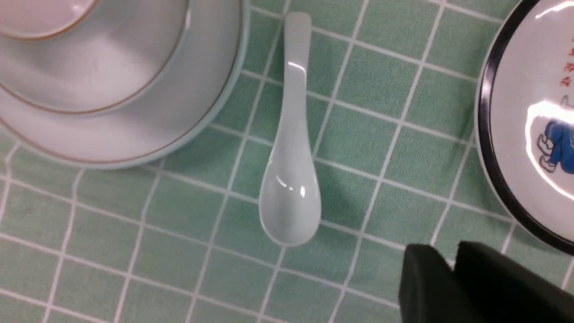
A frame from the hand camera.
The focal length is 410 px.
1. Give me the range from the camera to point <342, 88>. Report lengths in cm. Roughly is fine.
27
2. Let me know the depth of point <296, 133>. Report lengths in cm. Roughly is fine.
26
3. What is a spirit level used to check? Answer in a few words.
Whether a surface is level
4. What's the z-distance of the plain spoon at <290, 148> from the camera in cm? Roughly is fine.
27
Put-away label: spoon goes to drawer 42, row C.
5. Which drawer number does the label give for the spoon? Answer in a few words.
Drawer 42
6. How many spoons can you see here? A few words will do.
One spoon
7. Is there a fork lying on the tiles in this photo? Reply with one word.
No
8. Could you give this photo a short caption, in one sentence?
Pale tableware rests on a green tiled surface.
